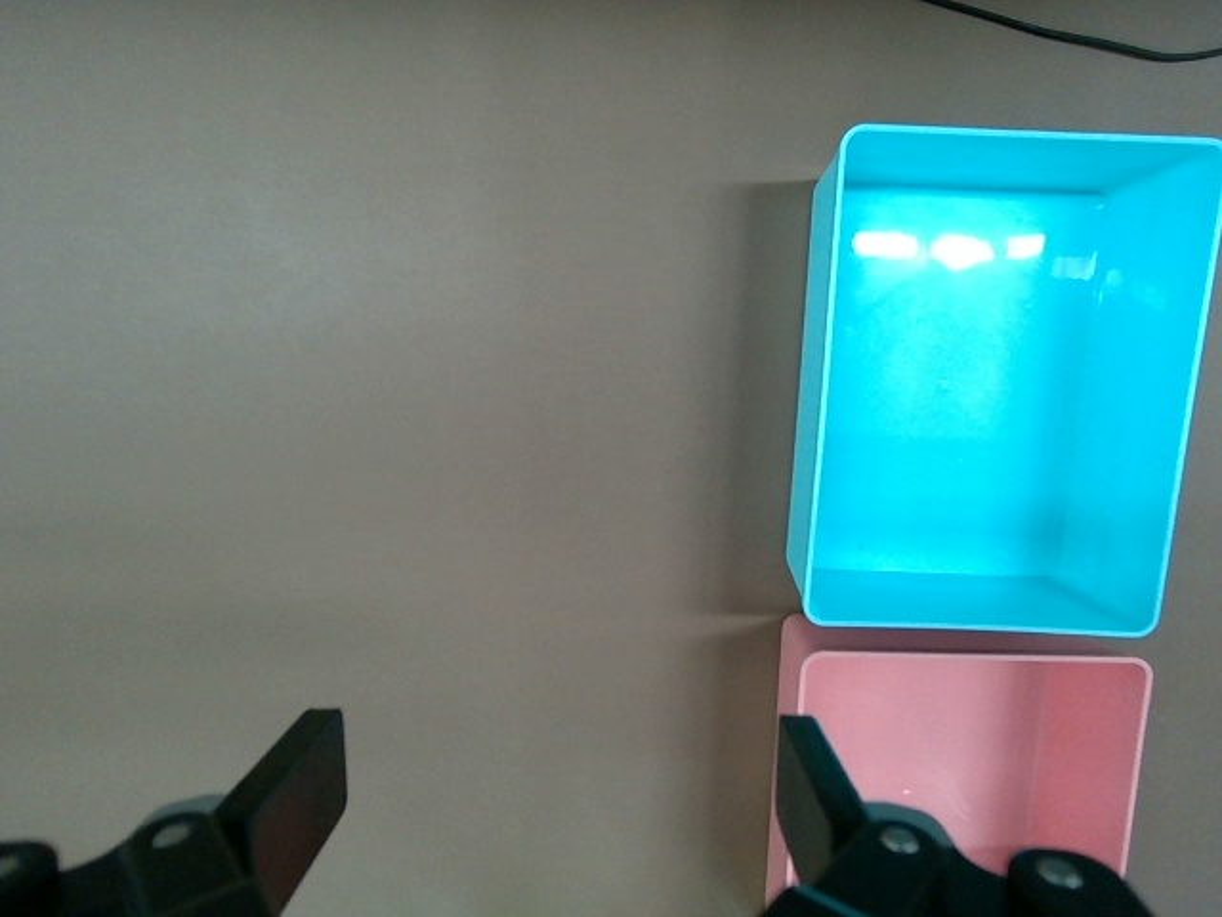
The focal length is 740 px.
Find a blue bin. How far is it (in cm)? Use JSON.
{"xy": [1007, 295], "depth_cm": 56.0}
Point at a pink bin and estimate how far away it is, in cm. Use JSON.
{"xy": [999, 740], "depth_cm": 60.2}
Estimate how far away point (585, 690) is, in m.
0.603
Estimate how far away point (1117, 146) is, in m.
0.456
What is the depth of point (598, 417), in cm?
57.3
